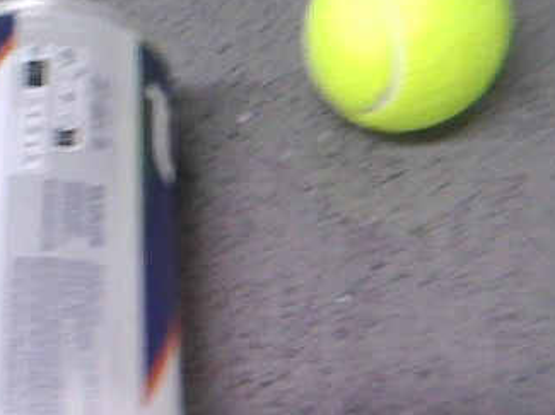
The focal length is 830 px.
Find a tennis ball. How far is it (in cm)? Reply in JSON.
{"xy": [408, 19], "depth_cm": 25.3}
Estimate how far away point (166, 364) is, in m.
0.226
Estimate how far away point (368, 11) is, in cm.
25.5
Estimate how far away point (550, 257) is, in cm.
27.6
